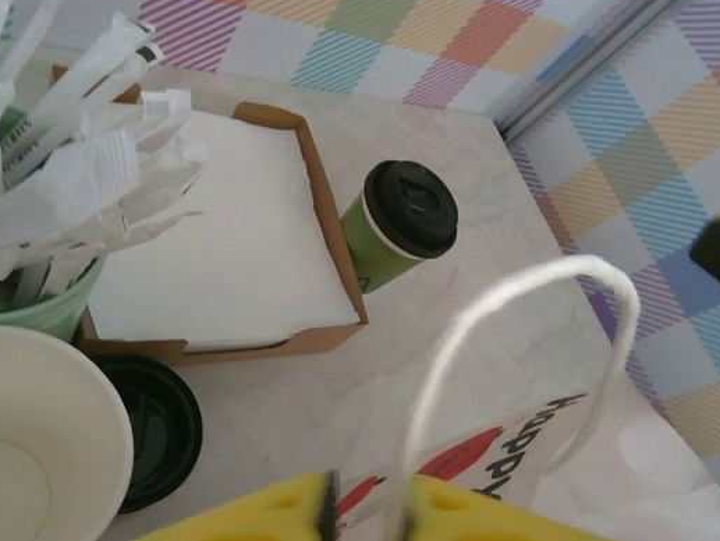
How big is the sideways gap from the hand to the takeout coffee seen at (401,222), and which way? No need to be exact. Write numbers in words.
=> three centimetres right
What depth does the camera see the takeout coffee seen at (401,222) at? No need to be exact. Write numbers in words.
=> forty-one centimetres
